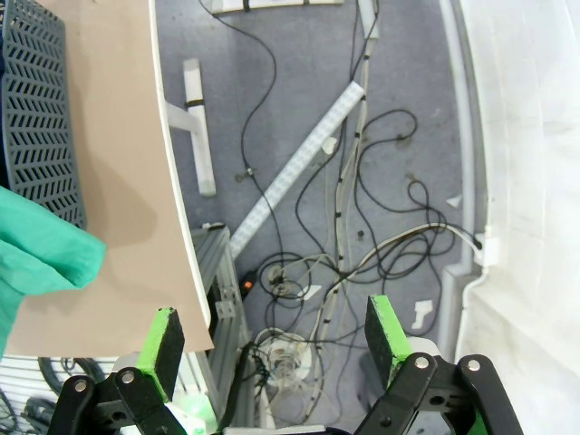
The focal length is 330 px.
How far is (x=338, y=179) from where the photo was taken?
4.064ft

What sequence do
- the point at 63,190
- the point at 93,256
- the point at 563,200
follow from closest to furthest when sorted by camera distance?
the point at 93,256, the point at 63,190, the point at 563,200

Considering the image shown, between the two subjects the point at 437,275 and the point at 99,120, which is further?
the point at 437,275

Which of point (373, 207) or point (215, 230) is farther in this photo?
point (373, 207)

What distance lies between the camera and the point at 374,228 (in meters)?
1.286

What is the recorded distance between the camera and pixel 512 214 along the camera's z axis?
105.2 centimetres

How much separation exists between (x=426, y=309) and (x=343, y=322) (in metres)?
0.389

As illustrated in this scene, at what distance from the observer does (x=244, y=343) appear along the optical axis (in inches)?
47.13

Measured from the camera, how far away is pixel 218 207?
1242 mm

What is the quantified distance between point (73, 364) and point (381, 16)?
148.4 cm

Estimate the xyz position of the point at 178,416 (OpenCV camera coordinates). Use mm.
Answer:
(-220, 375, 549)

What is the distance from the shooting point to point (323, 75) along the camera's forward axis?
3.769 ft

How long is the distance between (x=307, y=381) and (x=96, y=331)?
1.250 meters

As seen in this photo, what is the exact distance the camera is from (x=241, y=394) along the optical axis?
2.723ft

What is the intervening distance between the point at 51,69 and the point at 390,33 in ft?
4.029

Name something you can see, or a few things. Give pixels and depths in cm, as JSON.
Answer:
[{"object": "green garment", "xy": [35, 250], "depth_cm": 20.6}]

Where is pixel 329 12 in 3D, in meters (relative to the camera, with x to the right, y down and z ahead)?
(0.153, -0.826, 1.087)

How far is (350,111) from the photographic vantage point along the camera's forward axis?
1.182m
